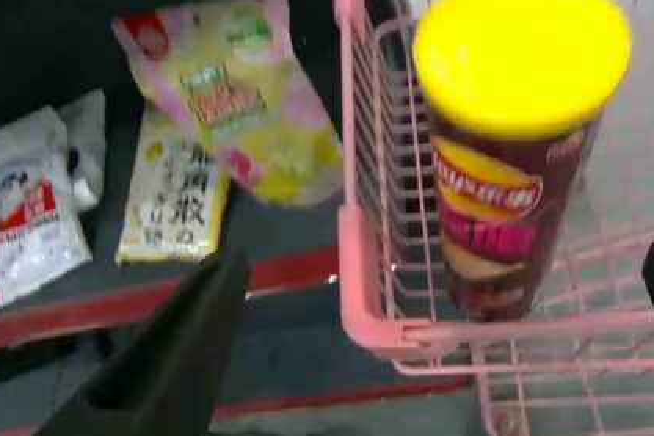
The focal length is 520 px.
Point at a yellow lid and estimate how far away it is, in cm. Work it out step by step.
Location: (519, 55)
Edge pixels: (417, 67), (626, 67)
Size in pixels = 626 - 417 = 209 px
Real size ≈ 6.2 cm
Depth = focal length · real size / size in pixels = 520 · 6.2 / 209 = 15.4 cm
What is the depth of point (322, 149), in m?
0.493
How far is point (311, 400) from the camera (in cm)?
91.9
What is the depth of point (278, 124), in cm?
46.0
